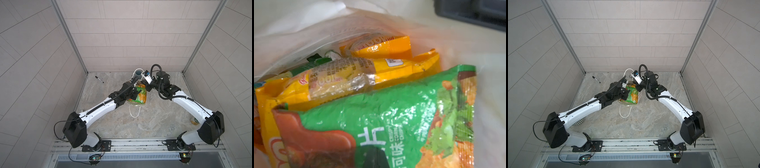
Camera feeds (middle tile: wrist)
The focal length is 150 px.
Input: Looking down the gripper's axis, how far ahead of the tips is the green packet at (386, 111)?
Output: roughly 1.6 centimetres
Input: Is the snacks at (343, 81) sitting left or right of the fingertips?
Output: left
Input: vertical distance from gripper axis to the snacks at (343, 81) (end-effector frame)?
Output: 3.1 centimetres up
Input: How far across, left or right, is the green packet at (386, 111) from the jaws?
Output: 1.0 centimetres right
